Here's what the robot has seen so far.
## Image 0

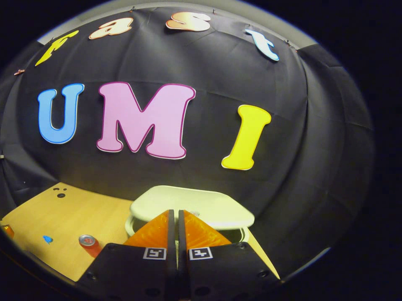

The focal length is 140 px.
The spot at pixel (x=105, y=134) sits 40.4 centimetres from the camera.
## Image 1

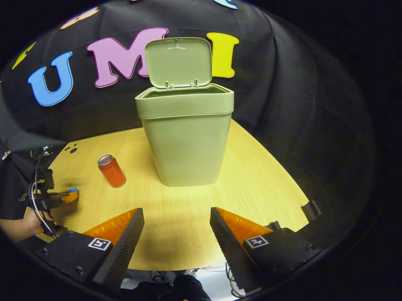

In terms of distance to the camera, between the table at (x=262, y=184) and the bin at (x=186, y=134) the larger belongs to the table.
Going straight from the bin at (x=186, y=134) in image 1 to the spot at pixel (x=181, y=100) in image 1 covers 7.9 centimetres.
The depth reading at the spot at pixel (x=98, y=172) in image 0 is 46.7 centimetres.
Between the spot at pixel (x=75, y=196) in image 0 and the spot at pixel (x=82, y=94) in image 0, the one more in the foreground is the spot at pixel (x=82, y=94) in image 0.
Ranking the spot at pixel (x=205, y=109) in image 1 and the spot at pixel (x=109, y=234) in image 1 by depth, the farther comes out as the spot at pixel (x=205, y=109) in image 1.
